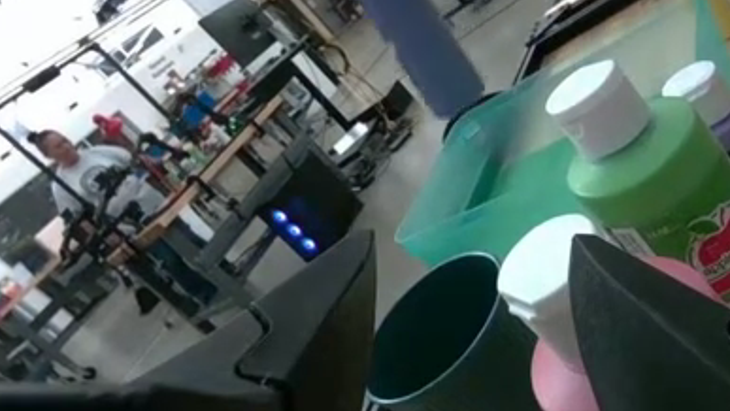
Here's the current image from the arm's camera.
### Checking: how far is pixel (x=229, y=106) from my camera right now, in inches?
about 131.3 in

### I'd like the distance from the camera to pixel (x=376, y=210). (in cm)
about 360.6 cm

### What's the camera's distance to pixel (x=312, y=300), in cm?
about 8.0 cm

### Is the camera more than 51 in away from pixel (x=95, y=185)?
yep

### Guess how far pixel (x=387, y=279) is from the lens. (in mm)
about 2806 mm

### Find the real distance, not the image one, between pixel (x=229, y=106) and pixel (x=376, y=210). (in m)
about 1.006 m

